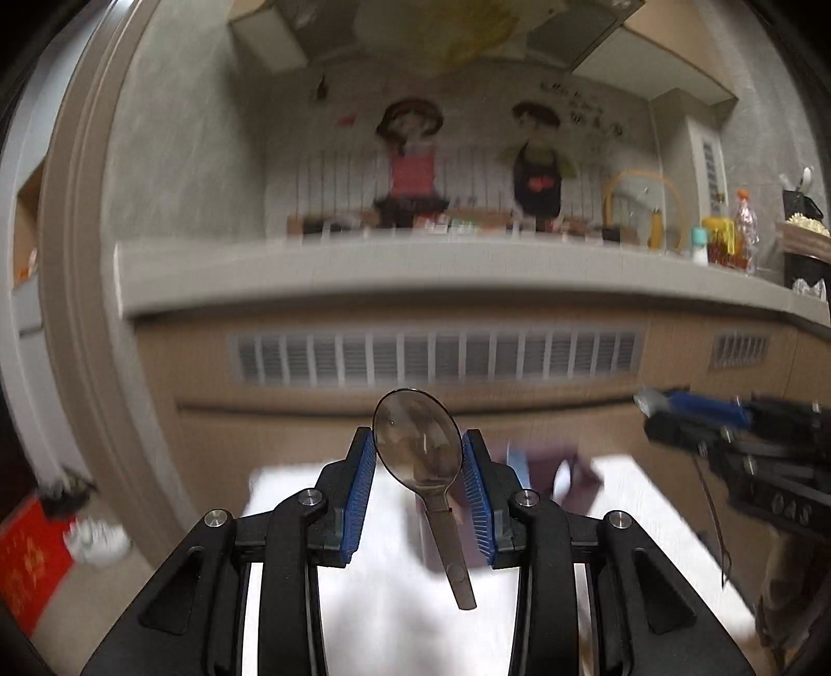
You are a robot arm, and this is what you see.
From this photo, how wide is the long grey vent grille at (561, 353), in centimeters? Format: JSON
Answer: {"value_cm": 6.5}
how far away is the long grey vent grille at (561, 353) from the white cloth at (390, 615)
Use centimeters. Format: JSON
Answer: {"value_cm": 36.8}
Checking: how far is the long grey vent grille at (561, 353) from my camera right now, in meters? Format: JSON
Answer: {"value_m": 0.390}
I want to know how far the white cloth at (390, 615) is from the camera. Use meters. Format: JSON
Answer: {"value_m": 0.232}
